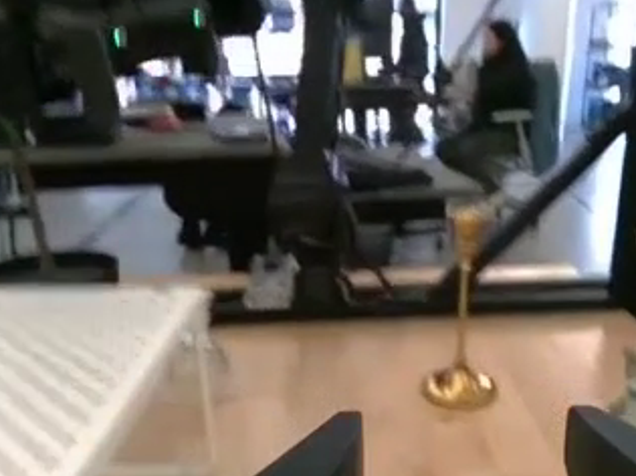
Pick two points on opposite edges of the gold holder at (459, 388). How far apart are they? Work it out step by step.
Real span ≈ 16.7 cm
Edges: (460, 210), (460, 408)
Apparent span = 408 - 210 = 198 px
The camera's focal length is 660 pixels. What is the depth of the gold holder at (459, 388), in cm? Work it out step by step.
Depth = focal length * real span / apparent span = 660 * 16.7 / 198 = 55.7 cm
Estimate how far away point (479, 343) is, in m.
0.678
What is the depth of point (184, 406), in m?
0.549
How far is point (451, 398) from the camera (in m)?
0.560
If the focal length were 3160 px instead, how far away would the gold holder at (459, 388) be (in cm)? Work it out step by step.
Depth = focal length * real span / apparent span = 3160 * 16.7 / 198 = 266.5 cm
